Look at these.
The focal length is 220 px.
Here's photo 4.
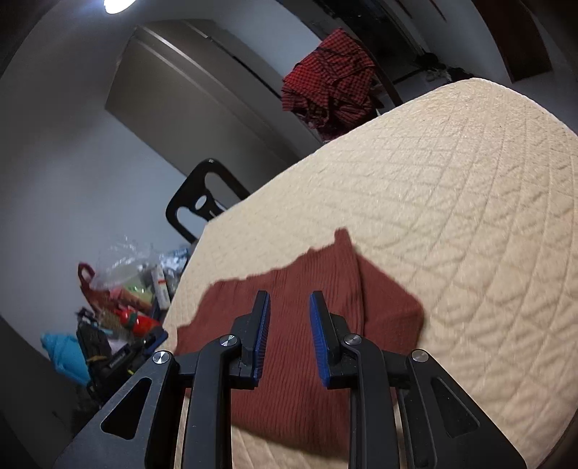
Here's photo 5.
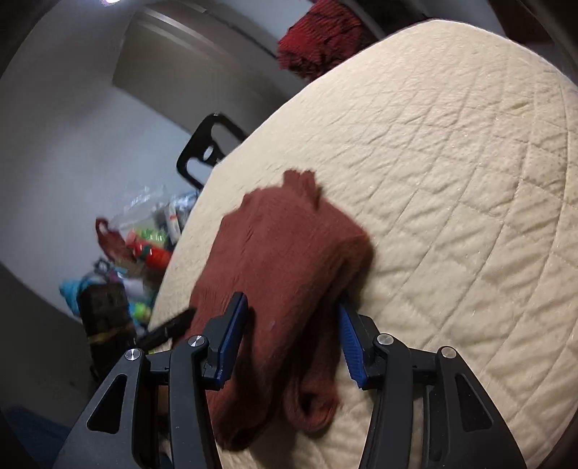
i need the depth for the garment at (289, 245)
about 12.2 cm

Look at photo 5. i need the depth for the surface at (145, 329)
about 55.6 cm

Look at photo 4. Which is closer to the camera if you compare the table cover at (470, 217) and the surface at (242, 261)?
the table cover at (470, 217)

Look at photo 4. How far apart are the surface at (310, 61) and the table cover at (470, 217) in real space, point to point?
about 89.9 cm

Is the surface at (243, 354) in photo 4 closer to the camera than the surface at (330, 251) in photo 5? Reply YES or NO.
YES

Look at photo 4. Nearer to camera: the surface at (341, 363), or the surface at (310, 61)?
the surface at (341, 363)

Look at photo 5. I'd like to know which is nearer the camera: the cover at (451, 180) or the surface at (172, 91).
the cover at (451, 180)

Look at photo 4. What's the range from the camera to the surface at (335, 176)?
about 33.5 cm

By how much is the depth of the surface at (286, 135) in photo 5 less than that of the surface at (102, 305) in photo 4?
26.3 cm

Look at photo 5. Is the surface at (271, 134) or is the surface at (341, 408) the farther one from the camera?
the surface at (271, 134)

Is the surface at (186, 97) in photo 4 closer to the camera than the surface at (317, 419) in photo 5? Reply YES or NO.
NO

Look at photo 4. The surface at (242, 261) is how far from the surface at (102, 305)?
about 72.2 cm

